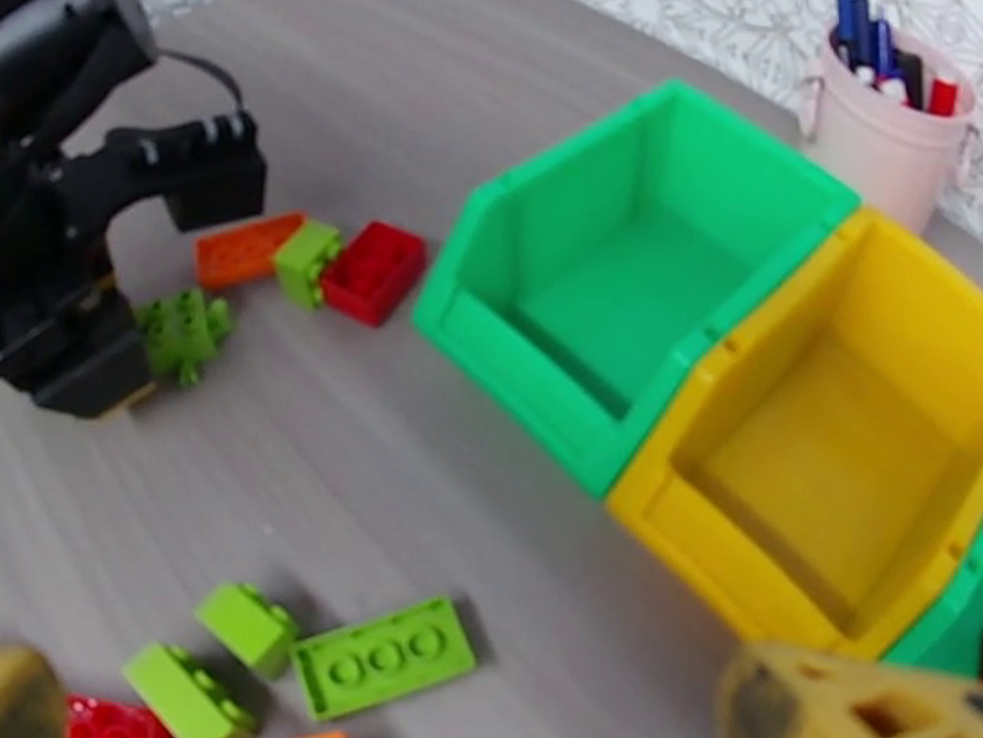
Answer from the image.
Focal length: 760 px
If a vertical crop line were drawn between the small light green brick @ <308, 258> and the pink pen cup @ <892, 148>, which side, right or left, should you keep to retain the pink pen cup @ <892, 148>? -> Right.
Pushing the pink pen cup @ <892, 148> rightward: does that bring it nearer the image centre? -> No.
If the image were mirrored left to right before planning, on which side, left or right, would the small light green brick @ <308, 258> appear? -> Right.
If the camera pans left, does the yellow bin @ <695, 531> leave the frame earlier or later than whatever is at the centre right now? -> Earlier.
